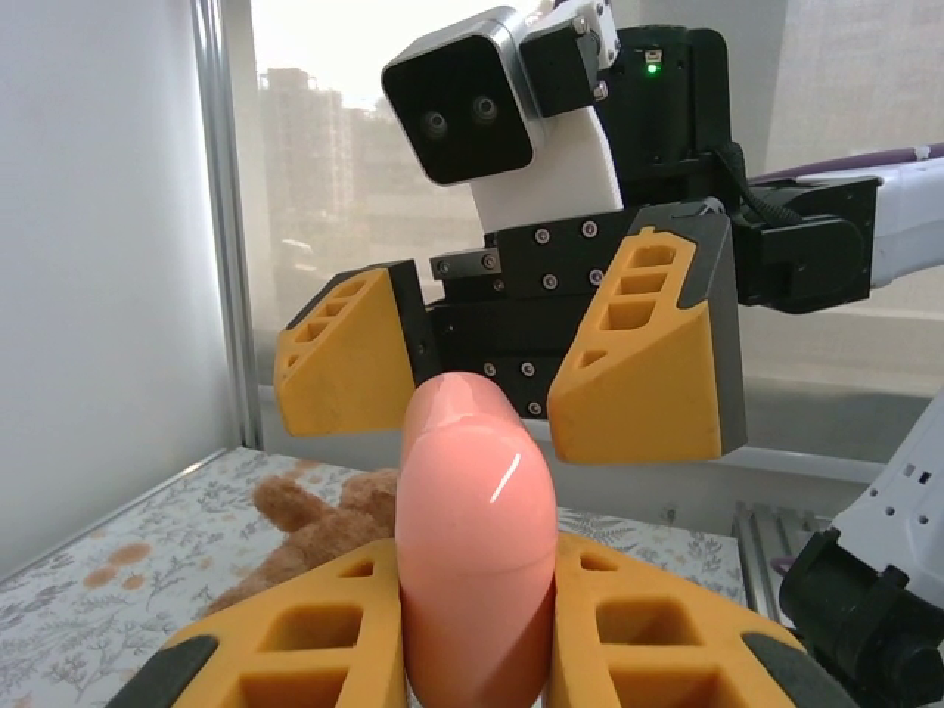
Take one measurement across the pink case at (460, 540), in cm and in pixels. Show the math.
Actual size: about 2.1 cm
Edge pixels: (396, 540), (555, 540)
Size in the image = 555 - 396 = 159 px
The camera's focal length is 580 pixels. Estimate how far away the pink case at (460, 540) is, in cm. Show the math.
Distance from the camera = focal length * actual size / size in the image = 580 * 2.1 / 159 = 7.7 cm
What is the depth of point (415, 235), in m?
0.826
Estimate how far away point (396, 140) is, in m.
0.792
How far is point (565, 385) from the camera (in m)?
0.110
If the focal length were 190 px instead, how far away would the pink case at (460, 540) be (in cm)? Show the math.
Distance from the camera = focal length * actual size / size in the image = 190 * 2.1 / 159 = 2.5 cm
